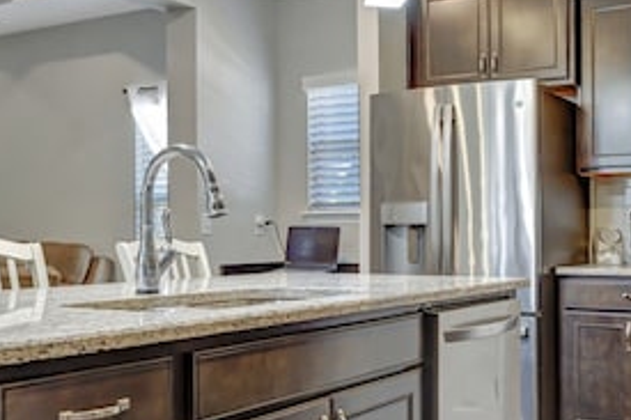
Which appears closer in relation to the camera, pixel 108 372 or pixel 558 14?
pixel 108 372

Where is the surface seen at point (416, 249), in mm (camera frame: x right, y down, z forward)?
(513, 197, 4284)

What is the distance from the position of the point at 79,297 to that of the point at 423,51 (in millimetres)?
3053

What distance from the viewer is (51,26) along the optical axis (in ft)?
23.8

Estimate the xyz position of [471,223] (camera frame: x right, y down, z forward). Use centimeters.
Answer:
(76, 7, 409)

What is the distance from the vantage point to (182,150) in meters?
2.34

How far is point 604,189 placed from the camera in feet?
14.7

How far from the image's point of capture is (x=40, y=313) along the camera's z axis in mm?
1734

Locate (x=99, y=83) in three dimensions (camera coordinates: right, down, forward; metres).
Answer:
(-1.60, -0.94, 6.93)

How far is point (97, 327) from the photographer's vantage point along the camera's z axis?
1.46 m

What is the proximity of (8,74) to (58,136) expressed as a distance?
782 millimetres

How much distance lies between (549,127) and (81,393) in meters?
3.15

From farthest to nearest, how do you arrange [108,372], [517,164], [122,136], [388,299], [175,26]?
[122,136] > [175,26] > [517,164] > [388,299] > [108,372]

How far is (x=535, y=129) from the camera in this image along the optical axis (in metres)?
3.94

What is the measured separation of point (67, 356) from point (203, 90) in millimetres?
4045

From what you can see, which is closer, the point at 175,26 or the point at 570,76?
the point at 570,76

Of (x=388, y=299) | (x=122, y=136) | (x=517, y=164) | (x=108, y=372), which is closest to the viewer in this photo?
(x=108, y=372)

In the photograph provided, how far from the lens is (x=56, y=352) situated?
4.31 feet

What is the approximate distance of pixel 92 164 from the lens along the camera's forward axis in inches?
273

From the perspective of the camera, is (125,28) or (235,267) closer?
(235,267)

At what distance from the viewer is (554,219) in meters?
4.08

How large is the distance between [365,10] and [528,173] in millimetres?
1320

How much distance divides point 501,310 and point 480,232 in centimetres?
147
